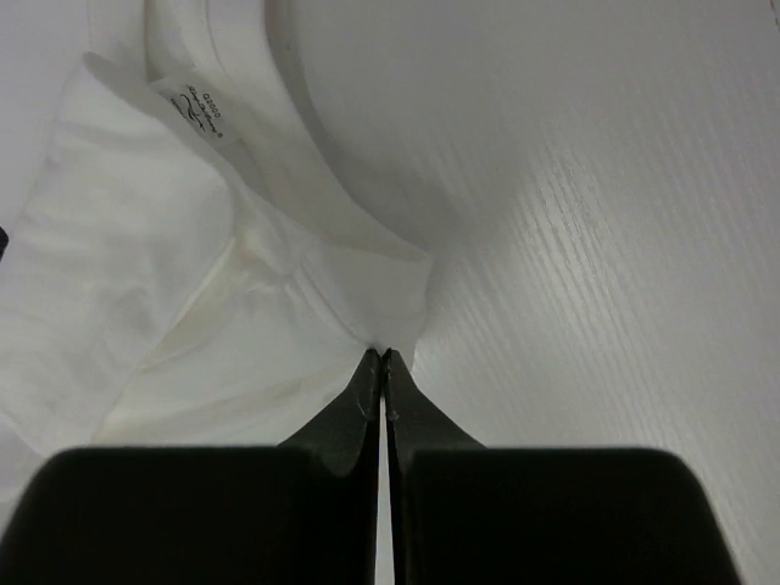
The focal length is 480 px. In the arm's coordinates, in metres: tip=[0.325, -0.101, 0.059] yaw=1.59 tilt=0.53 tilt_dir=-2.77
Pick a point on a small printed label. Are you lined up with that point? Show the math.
Small printed label: pixel (199, 104)
Going straight down, the gripper lands at: (402, 310)
Offset right in the image ≈ -0.074 m
Offset up in the image ≈ 0.075 m
Image right, in the arm's axes = (cos(yaw), sin(yaw)) = (cos(1.59), sin(1.59)) = (-0.019, 1.000)
Image up, in the arm's axes = (-sin(yaw), cos(yaw)) = (-1.000, -0.019)
Move = offset right * image right + offset up * image up = -0.074 * (-0.019, 1.000) + 0.075 * (-1.000, -0.019) = (-0.074, -0.075) m
Goal = tip + move = (0.325, -0.101) + (-0.074, -0.075) = (0.251, -0.176) m
Distance to move = sqrt((-0.074)^2 + (-0.075)^2) = 0.105 m
Lined up (within 0.02 m)? 0.105 >= 0.02, so no
